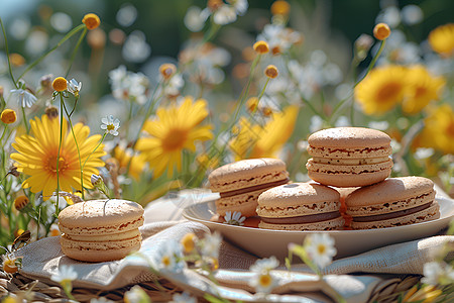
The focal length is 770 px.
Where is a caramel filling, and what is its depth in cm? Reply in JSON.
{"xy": [304, 218], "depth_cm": 41.6}
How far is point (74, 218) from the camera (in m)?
0.400
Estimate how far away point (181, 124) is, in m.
0.521
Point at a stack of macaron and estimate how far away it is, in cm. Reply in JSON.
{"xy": [330, 186], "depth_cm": 45.0}
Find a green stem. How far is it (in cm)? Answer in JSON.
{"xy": [58, 153], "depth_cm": 43.6}
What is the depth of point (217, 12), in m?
0.515
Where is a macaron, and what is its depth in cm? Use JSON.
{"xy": [392, 203], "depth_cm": 41.6}
